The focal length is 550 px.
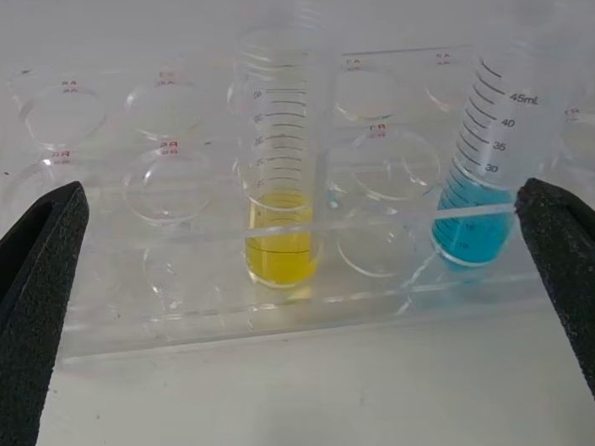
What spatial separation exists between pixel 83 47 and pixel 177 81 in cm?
6.7

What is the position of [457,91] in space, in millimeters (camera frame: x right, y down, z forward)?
(91, -76, 319)

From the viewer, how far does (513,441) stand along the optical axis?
21.1 cm

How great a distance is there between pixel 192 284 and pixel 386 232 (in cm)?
9.3

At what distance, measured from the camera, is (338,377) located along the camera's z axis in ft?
0.72

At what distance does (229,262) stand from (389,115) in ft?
0.42

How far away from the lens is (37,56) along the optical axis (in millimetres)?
313

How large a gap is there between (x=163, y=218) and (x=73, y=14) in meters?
0.18

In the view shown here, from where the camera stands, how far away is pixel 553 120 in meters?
0.16

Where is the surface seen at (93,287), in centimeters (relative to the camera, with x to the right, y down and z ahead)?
(-8.8, 2.8, 23.0)

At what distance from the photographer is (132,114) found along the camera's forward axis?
0.958ft

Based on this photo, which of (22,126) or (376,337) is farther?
(22,126)

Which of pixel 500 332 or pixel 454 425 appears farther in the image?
pixel 500 332

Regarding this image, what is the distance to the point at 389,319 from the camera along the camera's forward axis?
235mm

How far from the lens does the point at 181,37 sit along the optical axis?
0.33 meters

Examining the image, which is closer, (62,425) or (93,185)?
(62,425)

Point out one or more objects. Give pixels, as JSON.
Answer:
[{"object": "clear tube rack", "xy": [6, 170]}]

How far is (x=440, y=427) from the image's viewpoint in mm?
212
